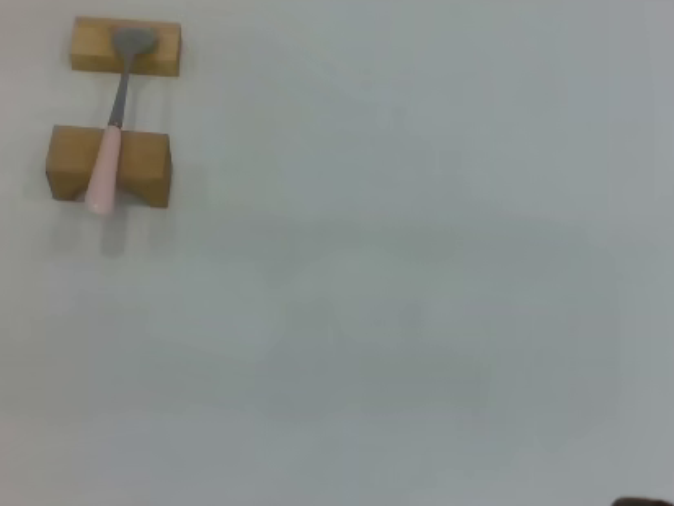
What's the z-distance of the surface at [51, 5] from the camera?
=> approx. 62.6 centimeters
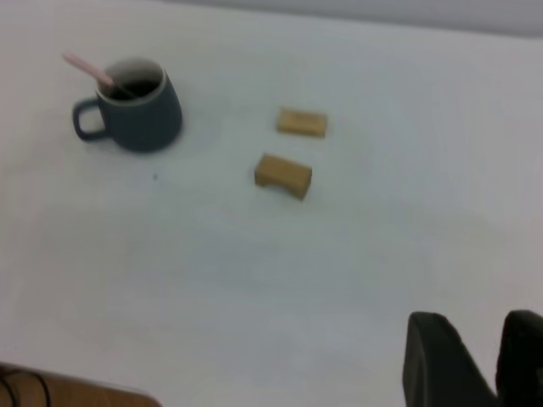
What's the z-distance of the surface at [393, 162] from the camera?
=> approx. 63.2 centimeters
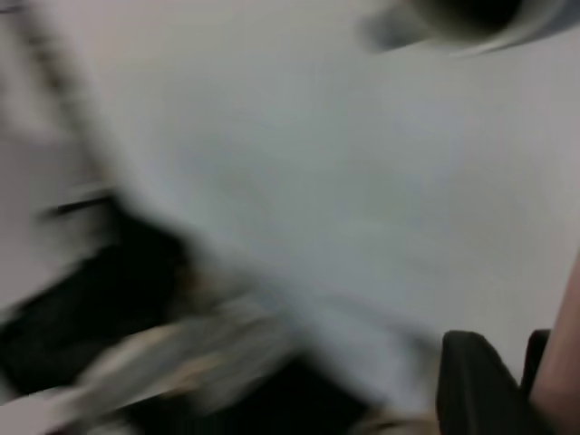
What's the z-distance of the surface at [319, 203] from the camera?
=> approx. 47.1 centimeters
